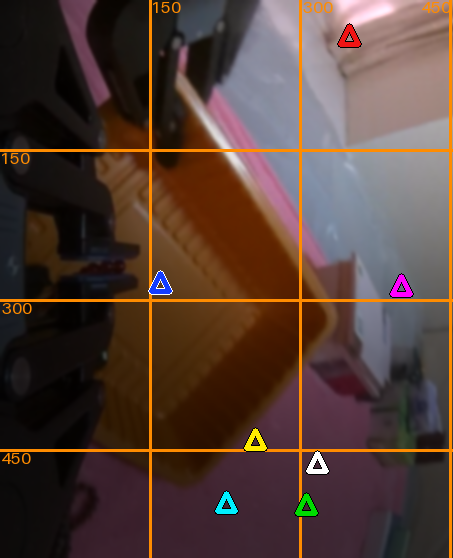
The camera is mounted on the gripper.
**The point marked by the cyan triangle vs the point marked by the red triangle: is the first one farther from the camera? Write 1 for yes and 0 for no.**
0

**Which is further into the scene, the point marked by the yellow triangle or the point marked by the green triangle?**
The point marked by the green triangle.

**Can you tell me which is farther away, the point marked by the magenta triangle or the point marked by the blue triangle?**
The point marked by the magenta triangle.

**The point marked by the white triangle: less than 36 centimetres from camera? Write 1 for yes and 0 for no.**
0

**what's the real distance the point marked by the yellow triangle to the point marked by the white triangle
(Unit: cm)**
~20.8 centimetres.

